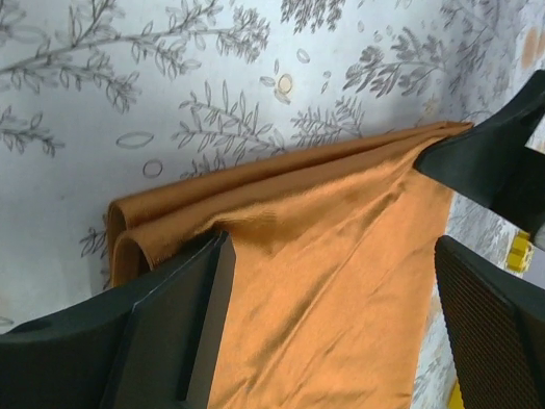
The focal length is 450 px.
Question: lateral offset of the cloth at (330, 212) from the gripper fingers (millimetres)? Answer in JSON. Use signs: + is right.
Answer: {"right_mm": -1}

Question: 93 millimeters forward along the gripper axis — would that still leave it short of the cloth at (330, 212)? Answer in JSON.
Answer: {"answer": false}

